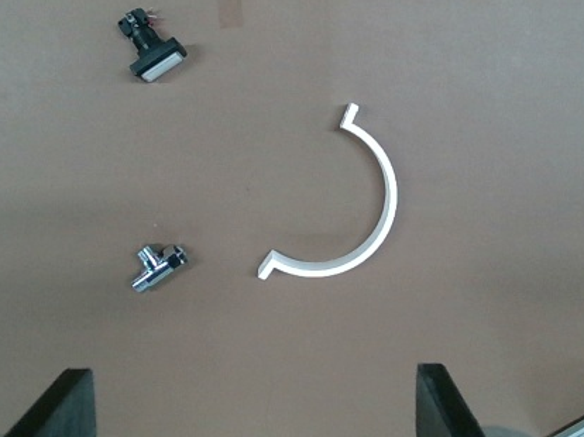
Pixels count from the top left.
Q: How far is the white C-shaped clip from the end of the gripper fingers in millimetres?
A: 380mm
